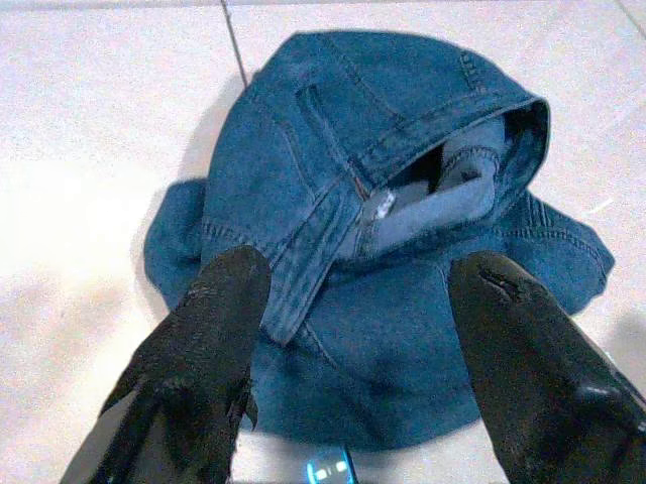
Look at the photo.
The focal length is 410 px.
1. How far away from the viewer does pixel (309,47) sit? (in cm) Round it.
Around 34 centimeters
2. How far away from the viewer does pixel (201,359) sit? (in cm) Round it.
Around 6 centimeters
3. How far away from the viewer does pixel (286,147) sit? (in cm) Round it.
Around 30 centimeters
4. How far away from the viewer does pixel (629,194) sit? (in cm) Round it.
Around 46 centimeters
5. How far away from the viewer does pixel (580,277) sit? (in cm) Round it.
Around 31 centimeters
6. How far away from the viewer does pixel (402,382) sit? (in cm) Round it.
Around 27 centimeters
7. How far away from the viewer does pixel (140,168) sit? (in cm) Round it.
Around 34 centimeters
8. Distance between pixel (201,359) and pixel (140,168) please
(in cm) Round it.
Around 32 centimeters
